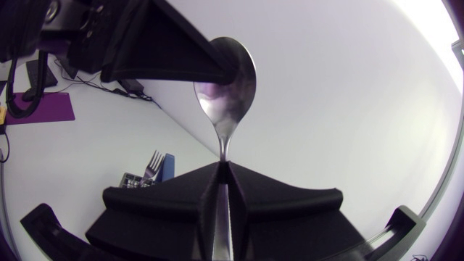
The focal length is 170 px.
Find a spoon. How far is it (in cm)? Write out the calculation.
Location: (225, 100)
Edge pixels: (194, 87), (248, 108)
Size in the image = √((248 - 194)² + (108 - 87)²) = 58 px
True size ≈ 4.1 cm
Distance = focal length · true size / size in the image = 170 · 4.1 / 58 = 12.0 cm
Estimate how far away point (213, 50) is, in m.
0.092
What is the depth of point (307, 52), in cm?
61.0
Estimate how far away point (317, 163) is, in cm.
61.9
